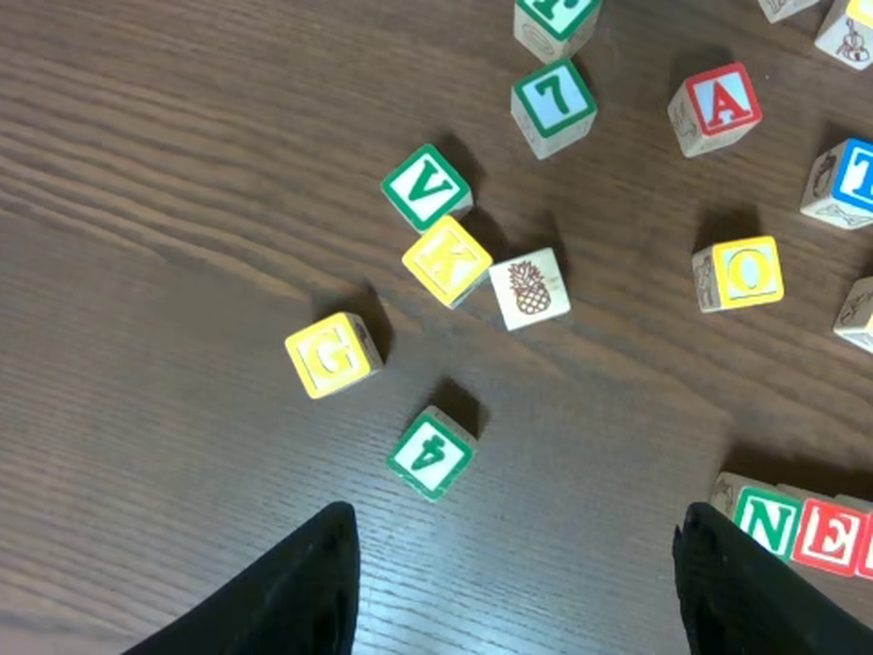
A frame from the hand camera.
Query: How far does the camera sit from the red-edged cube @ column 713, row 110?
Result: 269 millimetres.
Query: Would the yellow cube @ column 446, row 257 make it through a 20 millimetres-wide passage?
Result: No.
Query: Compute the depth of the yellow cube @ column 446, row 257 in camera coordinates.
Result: 265 millimetres.
